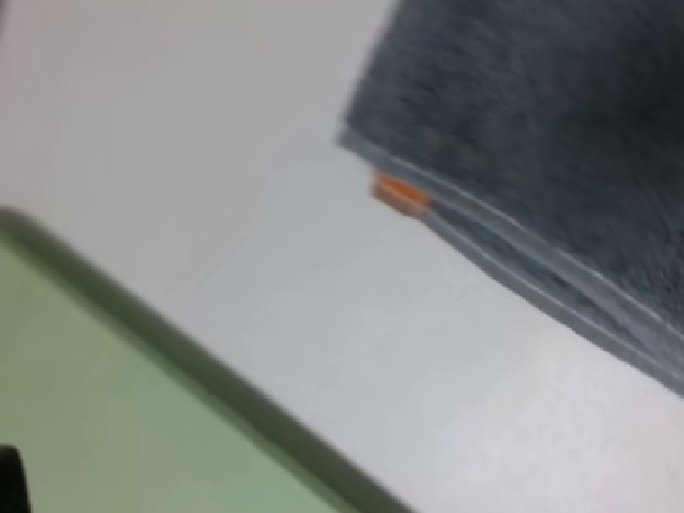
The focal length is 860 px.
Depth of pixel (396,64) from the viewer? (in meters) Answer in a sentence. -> In this image, the depth of pixel (396,64) is roughly 0.222 m.
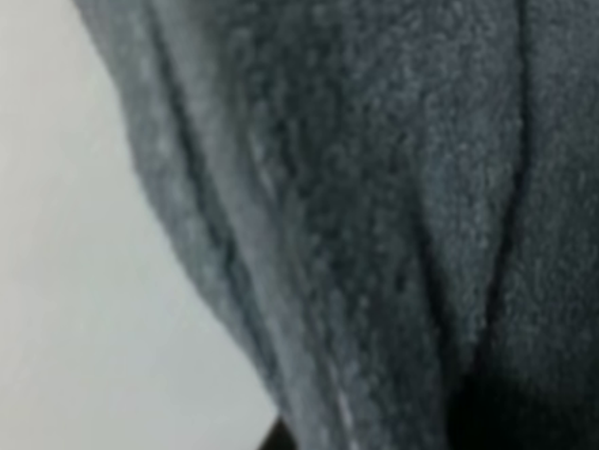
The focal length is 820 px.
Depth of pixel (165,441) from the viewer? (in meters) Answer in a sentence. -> In this image, the depth of pixel (165,441) is roughly 0.121 m.
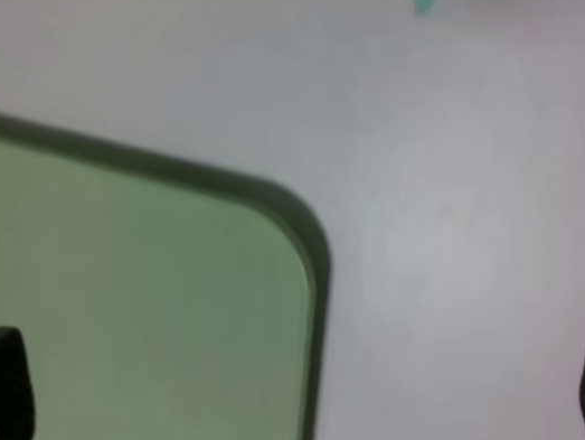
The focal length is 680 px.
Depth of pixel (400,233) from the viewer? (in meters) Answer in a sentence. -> In this image, the depth of pixel (400,233) is roughly 0.262 m.
